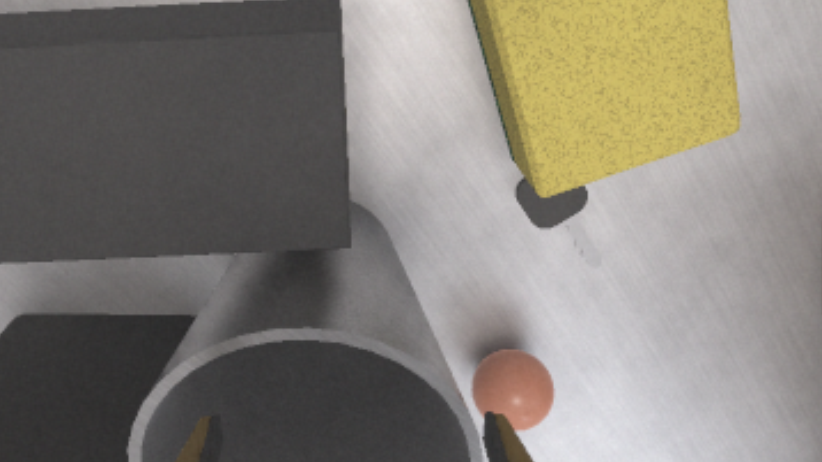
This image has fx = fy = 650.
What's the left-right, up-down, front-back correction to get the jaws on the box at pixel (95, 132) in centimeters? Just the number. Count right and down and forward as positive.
[-6.1, -5.9, 3.3]

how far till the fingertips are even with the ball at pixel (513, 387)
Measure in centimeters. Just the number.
8.2

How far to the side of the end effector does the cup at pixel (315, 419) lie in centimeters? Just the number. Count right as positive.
-1.2

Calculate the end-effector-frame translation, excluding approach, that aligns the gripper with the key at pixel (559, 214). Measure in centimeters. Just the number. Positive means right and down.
[7.7, -0.9]

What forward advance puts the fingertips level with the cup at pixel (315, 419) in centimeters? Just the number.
5.8

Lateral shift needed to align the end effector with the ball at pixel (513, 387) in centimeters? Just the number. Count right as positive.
6.2

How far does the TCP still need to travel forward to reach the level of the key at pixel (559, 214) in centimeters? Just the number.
10.5

